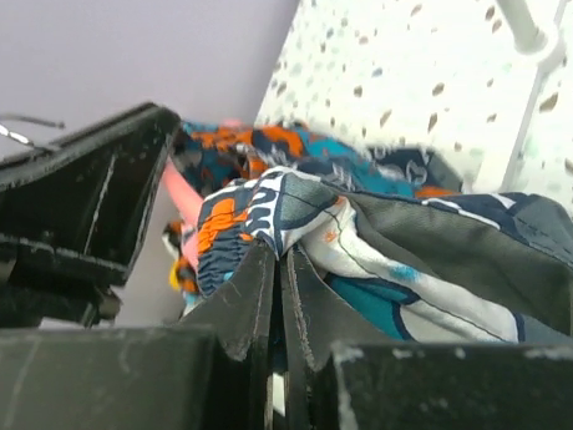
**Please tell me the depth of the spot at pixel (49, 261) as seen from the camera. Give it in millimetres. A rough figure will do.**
196

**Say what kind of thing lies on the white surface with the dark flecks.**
patterned fabric

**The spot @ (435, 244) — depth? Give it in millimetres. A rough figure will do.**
182

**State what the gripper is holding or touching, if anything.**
The gripper's dark fingers are pinching a piece of multicoloured patterned fabric.

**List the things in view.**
In view are a dark gripper, colourful patterned fabric, a black object at the left, a white surface with dark flecks, a white bar and a plain greyish surface.

